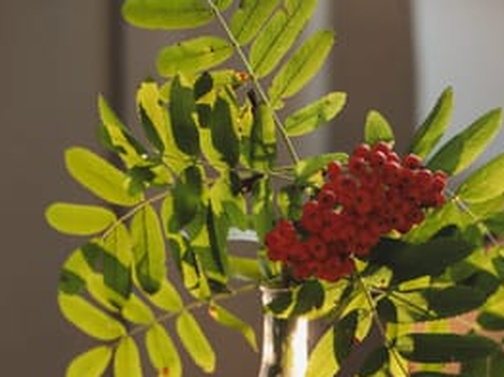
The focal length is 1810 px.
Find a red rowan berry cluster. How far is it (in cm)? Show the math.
Pixel: (355, 211)
Edges: (280, 261), (422, 167)
Span in pixels = sqrt((422 - 280)^2 + (261 - 167)^2) = 170 px
Actual span ≈ 10.4 cm
Distance = focal length * actual span / span in pixels = 1810 * 10.4 / 170 = 110.7 cm
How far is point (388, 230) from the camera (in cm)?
112.1
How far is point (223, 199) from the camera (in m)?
1.170
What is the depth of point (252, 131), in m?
1.165
